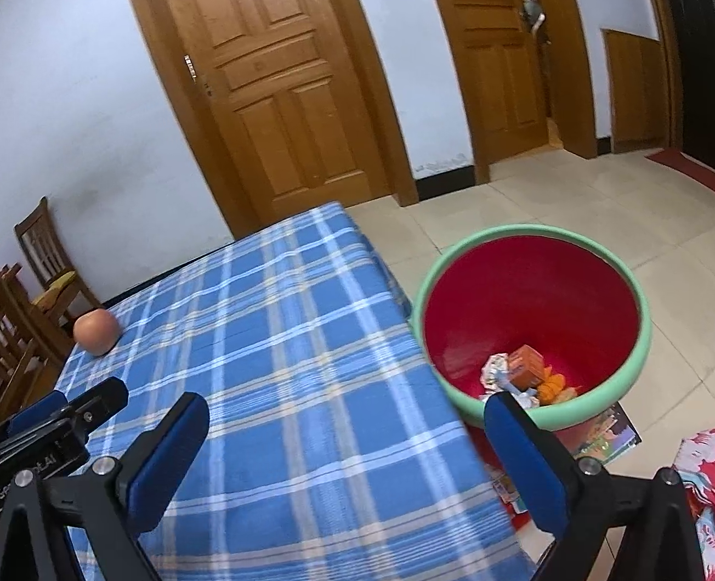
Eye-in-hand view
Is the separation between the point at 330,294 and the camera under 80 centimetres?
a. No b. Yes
b.
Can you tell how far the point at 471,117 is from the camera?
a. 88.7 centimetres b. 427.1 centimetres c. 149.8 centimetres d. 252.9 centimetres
c.
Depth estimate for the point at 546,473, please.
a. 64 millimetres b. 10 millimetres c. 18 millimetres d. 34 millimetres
a.
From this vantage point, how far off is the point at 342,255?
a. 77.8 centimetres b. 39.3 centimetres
b.
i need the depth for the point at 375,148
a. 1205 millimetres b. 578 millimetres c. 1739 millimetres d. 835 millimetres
c.
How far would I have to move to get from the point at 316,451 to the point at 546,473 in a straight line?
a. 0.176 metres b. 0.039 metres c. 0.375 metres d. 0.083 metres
a.
